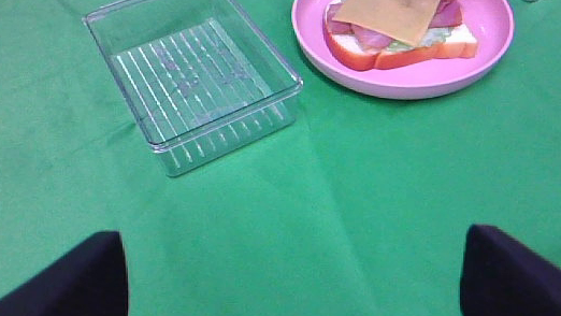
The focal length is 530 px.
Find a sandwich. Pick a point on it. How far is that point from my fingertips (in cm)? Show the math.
Where the fingertips would meet: at (291, 265), depth ≈ 12.1 cm
Sandwich: at (391, 23), depth ≈ 50.5 cm
Ahead = object depth - fingertip depth = 50.5 - 12.1 = 38.4 cm
Right of the fingertips ≈ 9.5 cm
Down from the fingertips ≈ -12.9 cm
Straight-line distance = √(ahead² + right² + down²) = √(38.4² + 9.5² + (-12.9)²) = 41.6 cm
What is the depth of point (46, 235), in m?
0.404
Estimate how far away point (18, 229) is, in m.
0.408
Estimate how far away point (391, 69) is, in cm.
50.3
